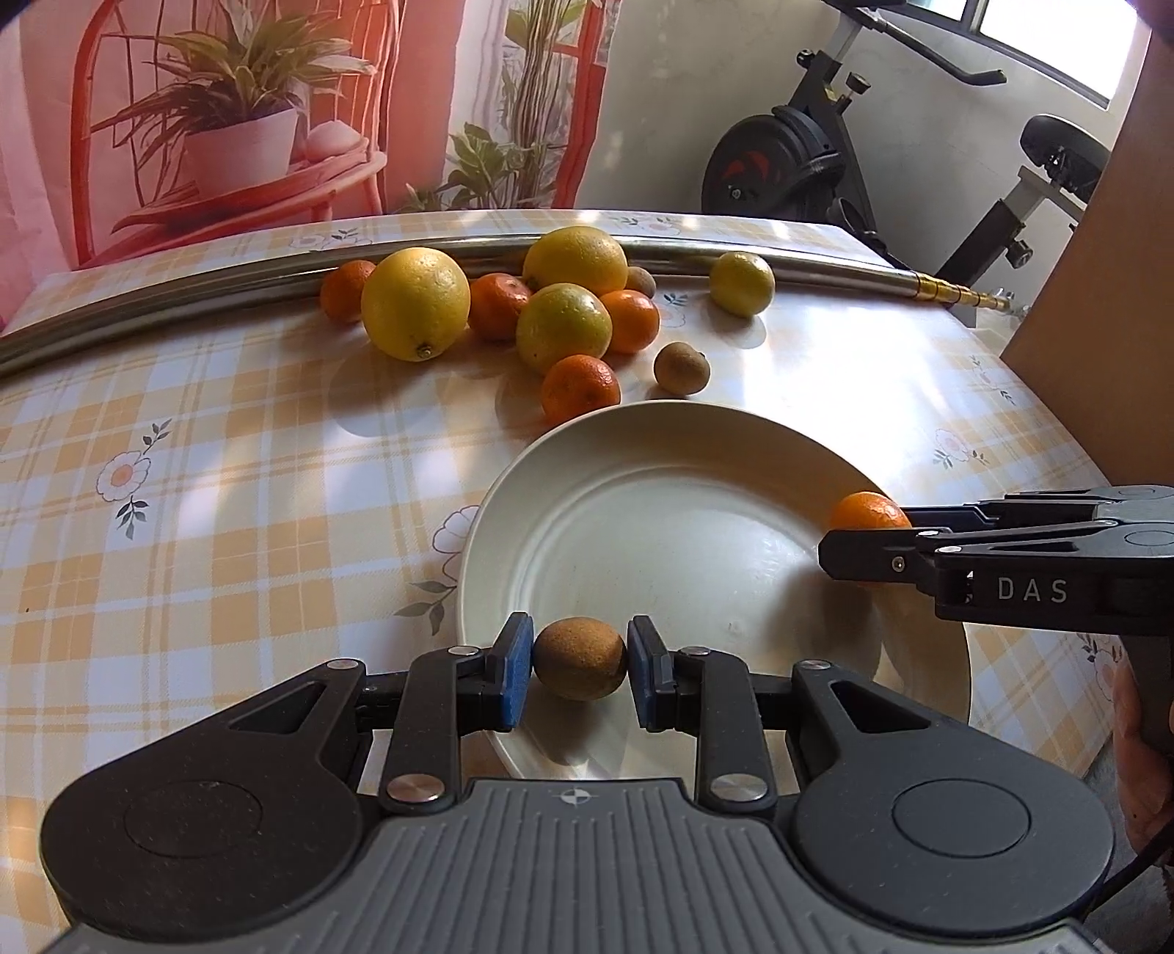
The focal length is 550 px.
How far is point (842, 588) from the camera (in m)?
0.21
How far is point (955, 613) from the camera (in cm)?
12.2
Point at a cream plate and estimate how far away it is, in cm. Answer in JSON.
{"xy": [687, 514], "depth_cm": 22.2}
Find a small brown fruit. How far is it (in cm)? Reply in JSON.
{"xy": [580, 657], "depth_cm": 13.9}
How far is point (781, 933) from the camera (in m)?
0.04
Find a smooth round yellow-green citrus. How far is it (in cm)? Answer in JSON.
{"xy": [417, 293], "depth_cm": 22.9}
